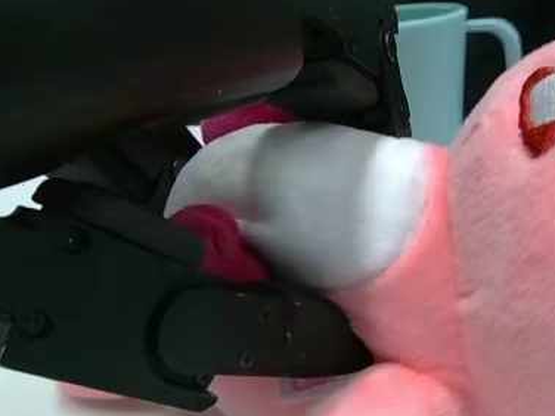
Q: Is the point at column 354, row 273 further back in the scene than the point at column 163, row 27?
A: yep
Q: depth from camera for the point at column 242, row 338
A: 103 mm
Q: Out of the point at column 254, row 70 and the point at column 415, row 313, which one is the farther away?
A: the point at column 415, row 313
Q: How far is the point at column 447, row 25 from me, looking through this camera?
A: 261 mm
